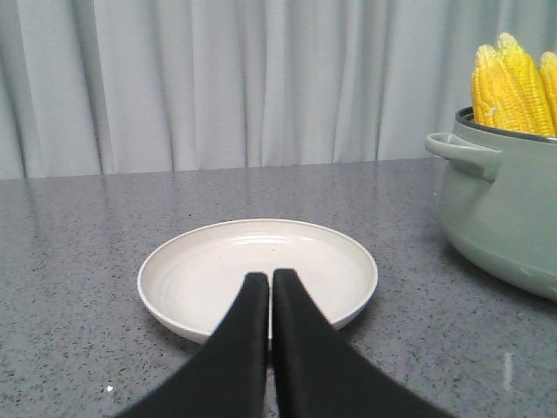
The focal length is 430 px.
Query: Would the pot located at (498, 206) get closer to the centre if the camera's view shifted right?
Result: Yes
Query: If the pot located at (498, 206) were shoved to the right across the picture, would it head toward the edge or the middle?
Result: The edge
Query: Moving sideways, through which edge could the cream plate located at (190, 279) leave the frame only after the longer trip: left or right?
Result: Right
